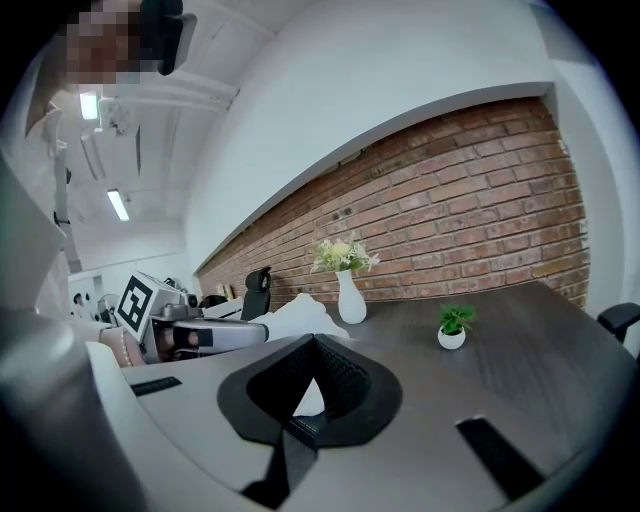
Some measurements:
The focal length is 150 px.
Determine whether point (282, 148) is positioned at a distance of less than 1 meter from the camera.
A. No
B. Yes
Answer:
B
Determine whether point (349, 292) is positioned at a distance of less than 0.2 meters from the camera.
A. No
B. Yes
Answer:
A
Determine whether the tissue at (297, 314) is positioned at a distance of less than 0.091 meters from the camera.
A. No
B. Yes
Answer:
A
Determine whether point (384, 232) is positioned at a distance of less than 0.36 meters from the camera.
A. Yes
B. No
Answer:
B
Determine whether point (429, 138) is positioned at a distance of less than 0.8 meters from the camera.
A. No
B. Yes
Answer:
B
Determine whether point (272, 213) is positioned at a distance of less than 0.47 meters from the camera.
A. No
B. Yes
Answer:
A
